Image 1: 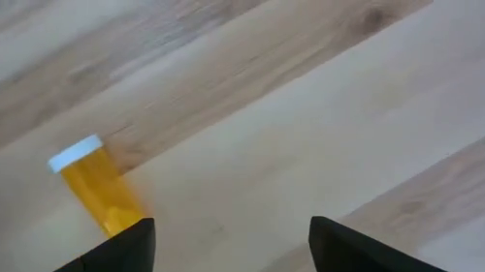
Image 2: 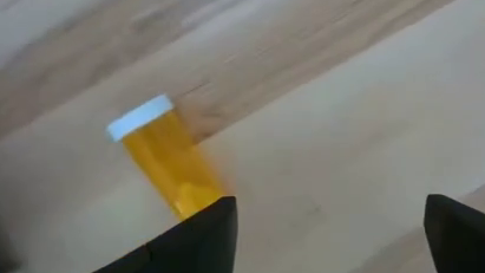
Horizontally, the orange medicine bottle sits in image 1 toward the left.
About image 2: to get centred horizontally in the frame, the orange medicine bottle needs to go right.
